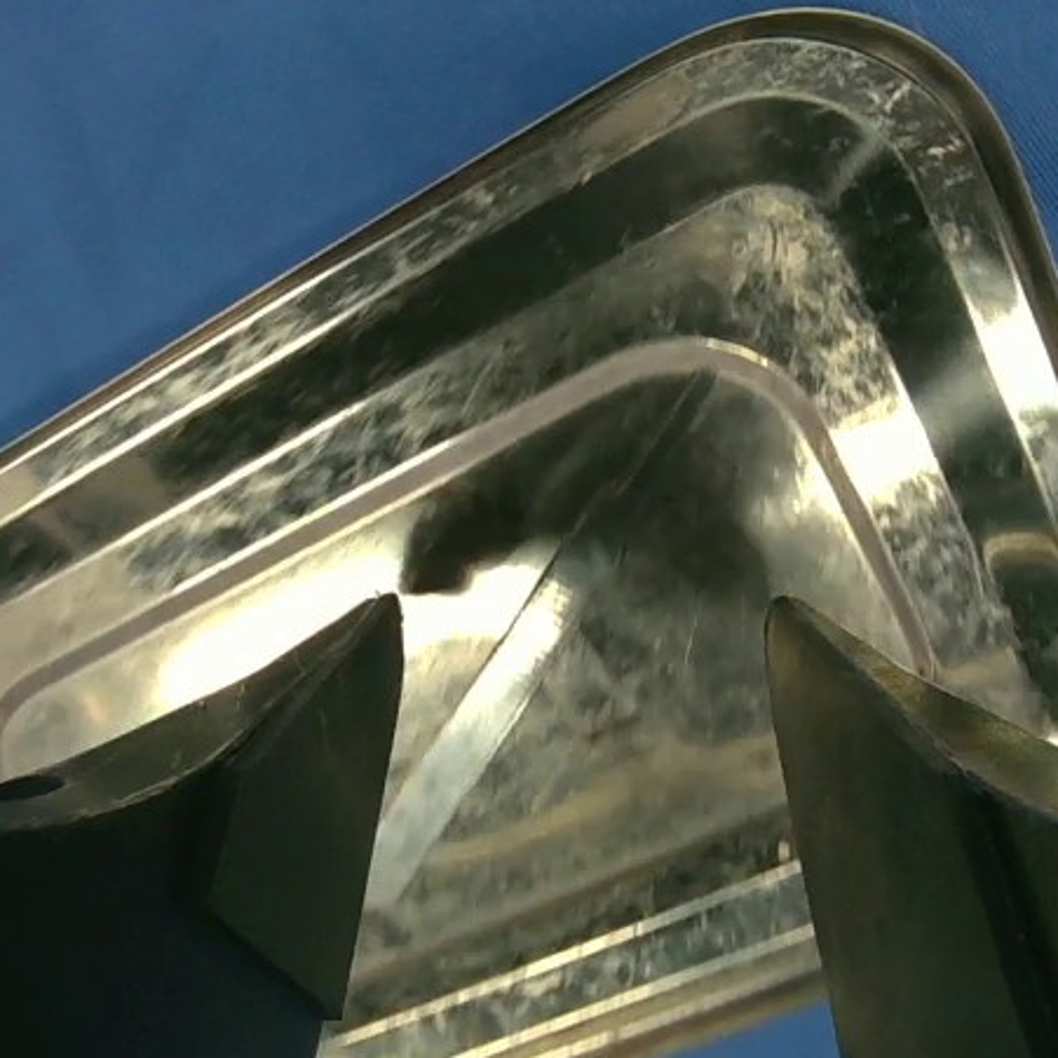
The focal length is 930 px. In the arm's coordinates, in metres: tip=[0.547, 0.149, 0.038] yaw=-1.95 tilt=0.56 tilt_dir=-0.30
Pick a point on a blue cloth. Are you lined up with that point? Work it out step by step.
Blue cloth: at (90, 132)
Spot straight below the gripper: (587, 584)
Gap right in the picture ~ -0.075 m
Gap up in the picture ~ 0.075 m
Picture right, in the arm's axes = (cos(yaw), sin(yaw)) = (cos(-1.95), sin(-1.95)) = (-0.370, -0.929)
Picture up, in the arm's axes = (-sin(yaw), cos(yaw)) = (0.929, -0.370)
Move = gap right * picture right + gap up * picture up = -0.075 * (-0.370, -0.929) + 0.075 * (0.929, -0.370) = (0.097, 0.042) m
Goal = tip + move = (0.547, 0.149) + (0.097, 0.042) = (0.644, 0.191) m
Distance to move = sqrt(0.097**2 + 0.042**2) = 0.106 m
Lined up (within 0.02 m)? 0.106 >= 0.02, so no
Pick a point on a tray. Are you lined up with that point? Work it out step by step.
Tray: at (726, 343)
Spot straight below the gripper: (587, 584)
Gap right in the picture ~ 0.023 m
Gap up in the picture ~ 0.043 m
Picture right, in the arm's axes = (cos(yaw), sin(yaw)) = (cos(-1.95), sin(-1.95)) = (-0.370, -0.929)
Picture up, in the arm's axes = (-sin(yaw), cos(yaw)) = (0.929, -0.370)
Move = gap right * picture right + gap up * picture up = 0.023 * (-0.370, -0.929) + 0.043 * (0.929, -0.370) = (0.031, -0.037) m
Goal = tip + move = (0.547, 0.149) + (0.031, -0.037) = (0.578, 0.112) m
Distance to move = sqrt(0.031**2 + (-0.037)**2) = 0.048 m
Lined up (within 0.02 m)? 0.048 >= 0.02, so no
